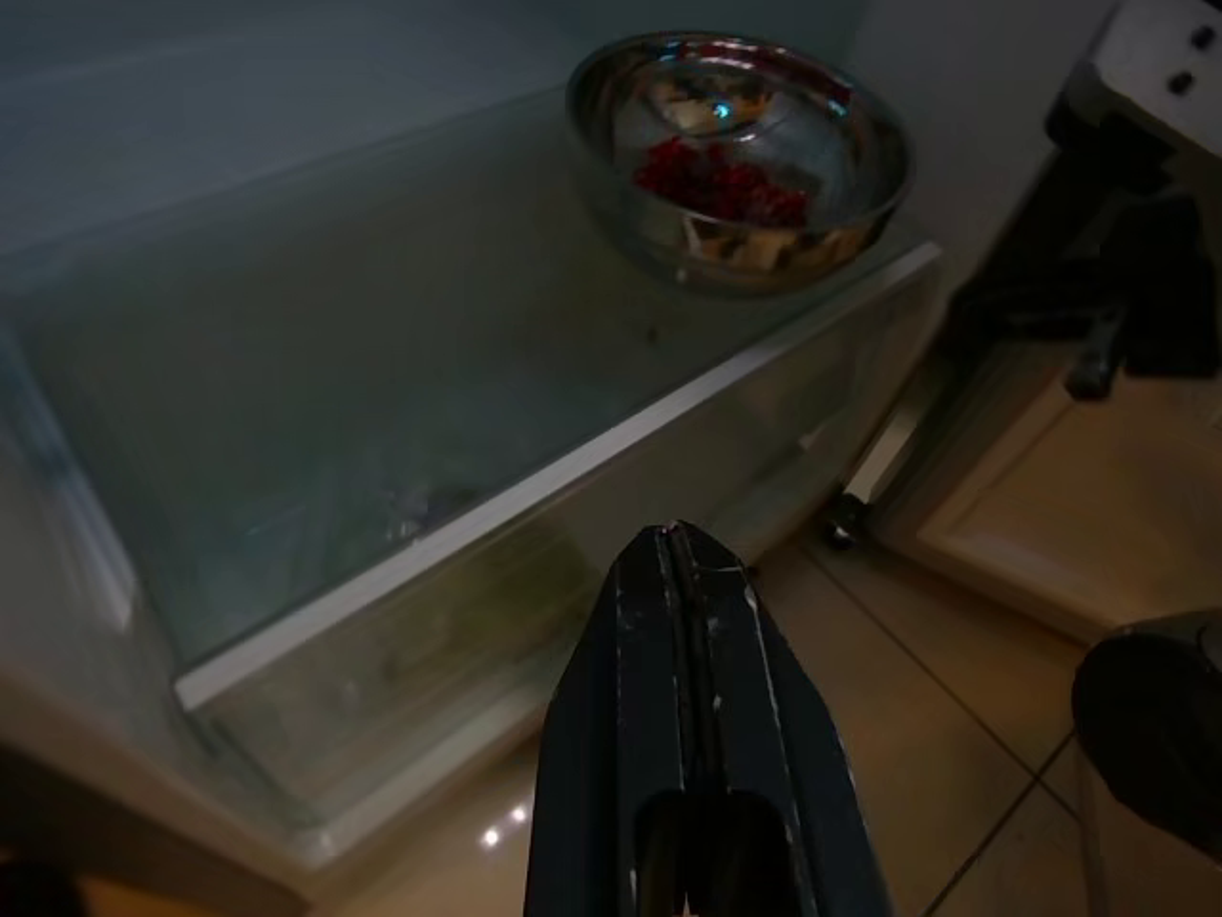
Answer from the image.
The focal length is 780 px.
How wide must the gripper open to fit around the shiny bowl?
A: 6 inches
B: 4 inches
A
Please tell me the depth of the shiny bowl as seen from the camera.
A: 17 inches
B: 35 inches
A
